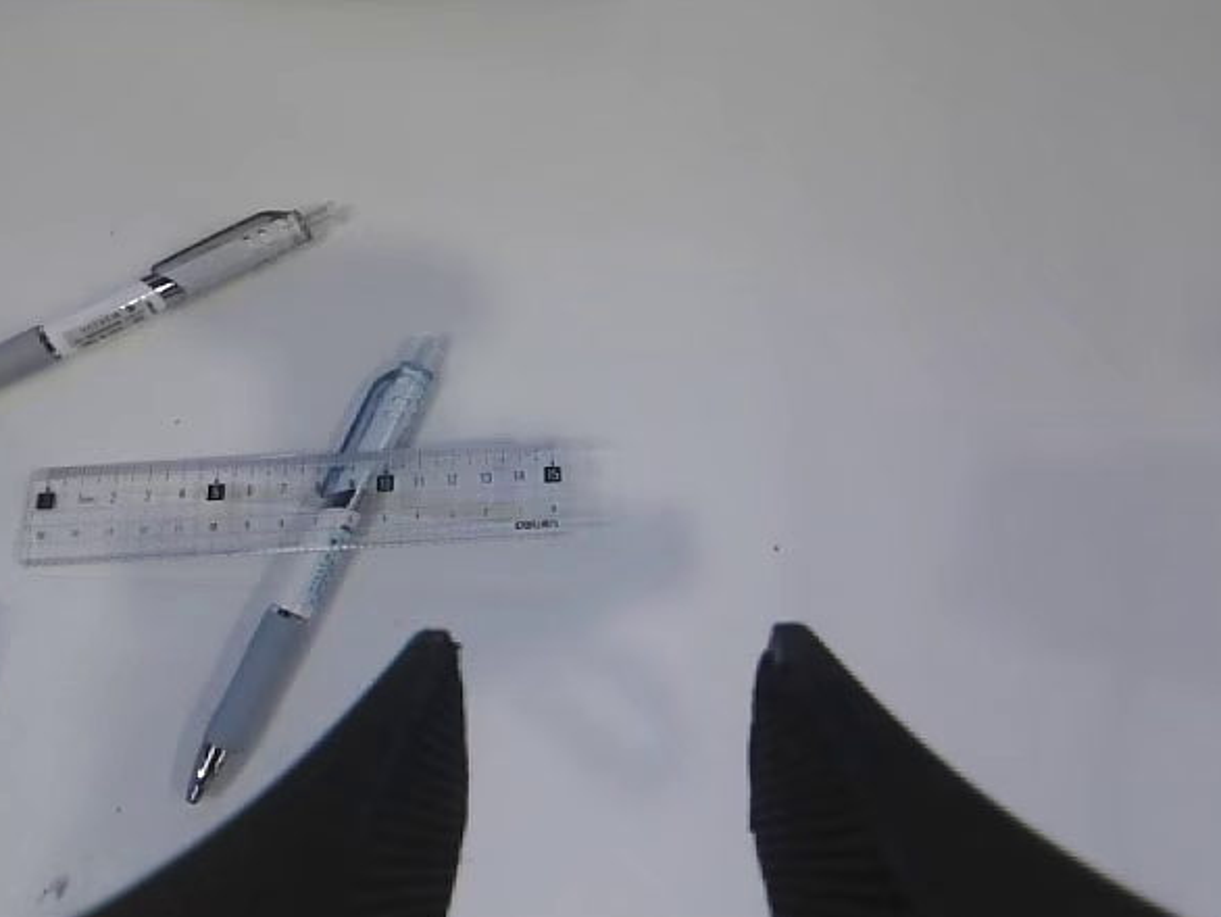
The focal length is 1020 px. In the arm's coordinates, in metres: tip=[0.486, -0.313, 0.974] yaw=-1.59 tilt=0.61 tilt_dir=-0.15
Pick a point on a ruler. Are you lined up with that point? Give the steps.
Ruler: at (257, 503)
Spot straight below the gripper: (537, 640)
Gap right in the picture ≈ -0.084 m
Gap up in the picture ≈ 0.040 m
Picture right, in the arm's axes = (cos(yaw), sin(yaw)) = (cos(-1.59), sin(-1.59)) = (-0.019, -1.000)
Picture up, in the arm's axes = (-sin(yaw), cos(yaw)) = (1.000, -0.019)
Move = gap right × picture right + gap up × picture up = -0.084 × (-0.019, -1.000) + 0.040 × (1.000, -0.019) = (0.042, 0.083) m
Target = tip + move = (0.486, -0.313) + (0.042, 0.083) = (0.528, -0.230) m
Length of the move = √(0.042² + 0.083²) = 0.093 m
Lined up (within 0.02 m)? 0.093 ≥ 0.02, so no
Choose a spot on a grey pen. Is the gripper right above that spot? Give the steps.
Grey pen: at (386, 419)
Spot straight below the gripper: (537, 640)
Gap right in the picture ≈ -0.046 m
Gap up in the picture ≈ 0.066 m
Picture right, in the arm's axes = (cos(yaw), sin(yaw)) = (cos(-1.59), sin(-1.59)) = (-0.019, -1.000)
Picture up, in the arm's axes = (-sin(yaw), cos(yaw)) = (1.000, -0.019)
Move = gap right × picture right + gap up × picture up = -0.046 × (-0.019, -1.000) + 0.066 × (1.000, -0.019) = (0.067, 0.045) m
Target = tip + move = (0.486, -0.313) + (0.067, 0.045) = (0.553, -0.268) m
Length of the move = √(0.067² + 0.045²) = 0.081 m
Lined up (within 0.02 m)? 0.081 ≥ 0.02, so no
